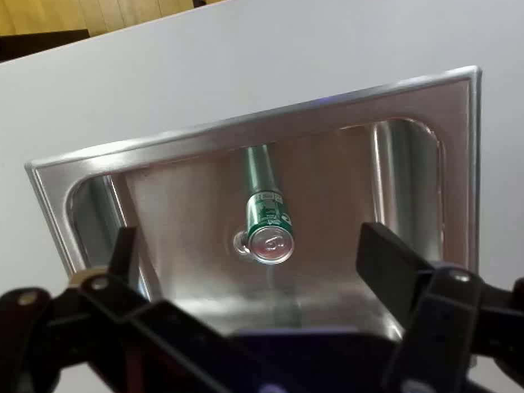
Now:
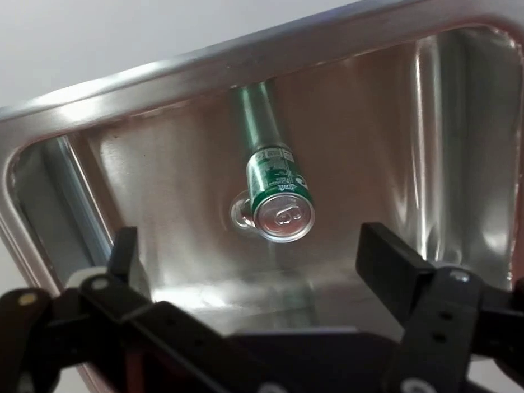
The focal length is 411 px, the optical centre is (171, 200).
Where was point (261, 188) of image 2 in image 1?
[255, 222]
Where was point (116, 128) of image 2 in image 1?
[147, 170]
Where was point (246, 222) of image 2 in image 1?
[245, 250]
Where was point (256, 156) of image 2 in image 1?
[254, 197]
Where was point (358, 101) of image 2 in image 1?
[332, 161]
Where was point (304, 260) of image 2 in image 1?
[290, 284]
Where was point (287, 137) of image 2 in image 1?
[278, 184]
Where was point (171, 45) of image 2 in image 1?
[194, 116]
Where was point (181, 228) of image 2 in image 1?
[192, 251]
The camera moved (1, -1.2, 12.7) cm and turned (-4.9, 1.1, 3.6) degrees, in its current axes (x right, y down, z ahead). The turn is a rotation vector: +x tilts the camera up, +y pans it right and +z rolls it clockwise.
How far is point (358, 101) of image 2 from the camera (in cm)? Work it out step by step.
Same point in image 1: (332, 161)
Lens distortion: small
With the camera's turn undone = (332, 161) rotated by (4.9, -1.1, -3.6) degrees = (321, 116)
Parallax in x = 321 - 358 = -37 px
Pixels from centre = 321 - 171 = 150 px
Depth = (focal length * move right - pixels from centre * move ahead) / parallax = (411 * 1 - 150 * 12.7) / (-37) = (411 - 1905) / (-37) = -1494 / (-37) = 40.4 cm
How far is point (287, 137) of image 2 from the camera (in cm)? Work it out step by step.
Same point in image 1: (278, 184)
Lens distortion: small
With the camera's turn undone = (278, 184) rotated by (4.9, -1.1, -3.6) degrees = (268, 142)
Parallax in x = 268 - 287 = -19 px
Pixels from centre = 268 - 171 = 97 px
Depth = (focal length * move right - pixels from centre * move ahead) / parallax = (411 * 1 - 97 * 12.7) / (-19) = (411 - 1231.9) / (-19) = -820.9 / (-19) = 43.2 cm
